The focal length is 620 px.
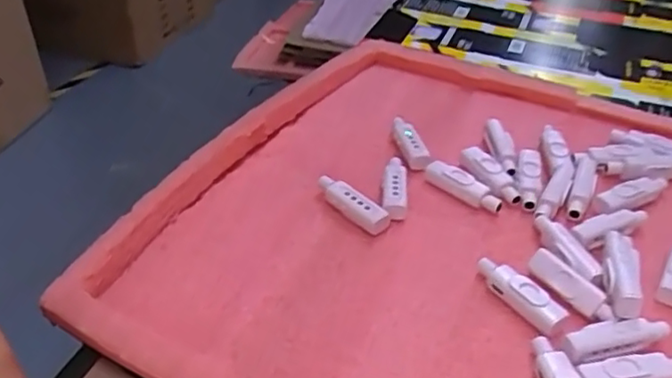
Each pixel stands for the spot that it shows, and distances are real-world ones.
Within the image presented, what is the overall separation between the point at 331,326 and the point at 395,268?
5.8 cm

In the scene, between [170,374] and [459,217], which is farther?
[459,217]

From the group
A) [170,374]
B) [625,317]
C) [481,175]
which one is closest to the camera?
[170,374]

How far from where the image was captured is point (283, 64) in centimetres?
117.2

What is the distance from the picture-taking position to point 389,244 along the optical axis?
0.380m

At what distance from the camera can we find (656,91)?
23.27 inches

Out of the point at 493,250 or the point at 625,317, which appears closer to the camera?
the point at 625,317

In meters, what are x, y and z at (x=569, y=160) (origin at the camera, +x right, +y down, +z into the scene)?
(0.164, -0.020, 0.436)

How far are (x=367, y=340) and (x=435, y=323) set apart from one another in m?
0.039

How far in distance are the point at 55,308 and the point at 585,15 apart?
0.681m

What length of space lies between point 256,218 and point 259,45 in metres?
0.933

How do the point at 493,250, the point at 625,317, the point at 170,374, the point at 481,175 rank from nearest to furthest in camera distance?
the point at 170,374
the point at 625,317
the point at 493,250
the point at 481,175

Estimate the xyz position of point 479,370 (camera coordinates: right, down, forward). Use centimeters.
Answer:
(7.1, 8.9, 30.7)

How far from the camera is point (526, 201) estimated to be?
0.404m

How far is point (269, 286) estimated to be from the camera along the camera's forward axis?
34.4 centimetres

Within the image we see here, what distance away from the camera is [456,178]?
41.2cm

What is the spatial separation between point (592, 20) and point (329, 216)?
517mm

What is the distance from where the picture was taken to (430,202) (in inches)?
16.28

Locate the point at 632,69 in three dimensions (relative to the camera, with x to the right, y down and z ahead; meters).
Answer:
(0.297, -0.120, 0.623)

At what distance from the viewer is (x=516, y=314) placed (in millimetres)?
333

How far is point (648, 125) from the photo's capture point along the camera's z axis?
1.614 feet

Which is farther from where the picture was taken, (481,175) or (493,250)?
(481,175)

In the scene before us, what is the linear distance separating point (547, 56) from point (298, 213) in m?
0.390
